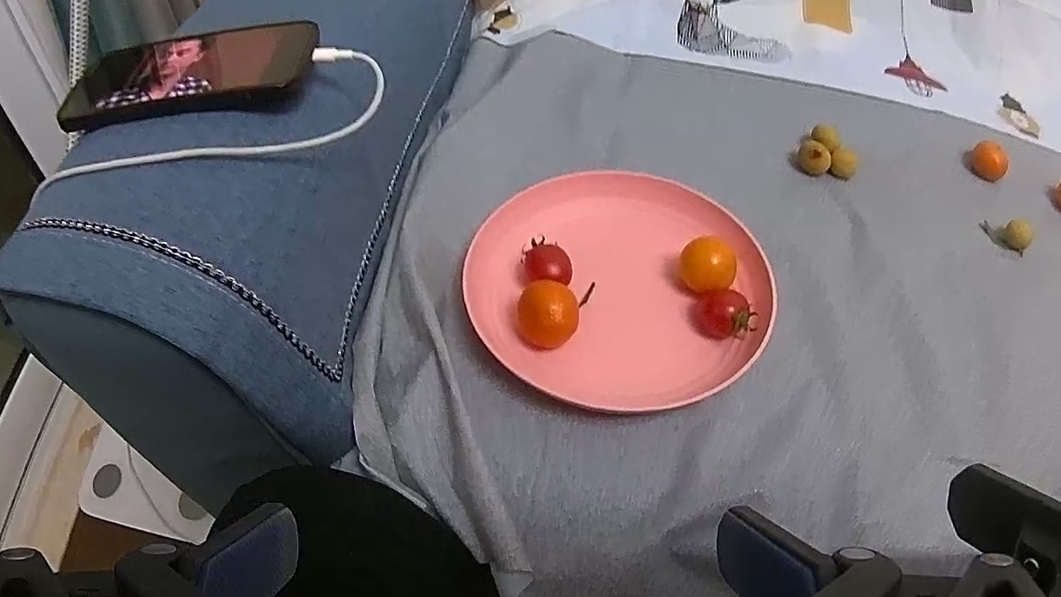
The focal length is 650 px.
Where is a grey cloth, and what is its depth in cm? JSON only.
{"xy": [922, 352], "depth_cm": 37.9}
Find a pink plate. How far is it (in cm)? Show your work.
Pixel: (637, 352)
Edge pixels: (463, 291), (775, 291)
Apparent size = 775 - 463 = 312 px
Physical size ~ 19.7 cm
Distance = focal length * physical size / apparent size = 650 * 19.7 / 312 = 41.0 cm
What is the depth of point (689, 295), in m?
0.408
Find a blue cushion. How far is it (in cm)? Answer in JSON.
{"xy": [246, 265], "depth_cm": 28.3}
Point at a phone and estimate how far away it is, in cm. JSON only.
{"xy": [241, 65], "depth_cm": 31.5}
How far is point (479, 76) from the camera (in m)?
0.569
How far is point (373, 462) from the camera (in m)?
0.348
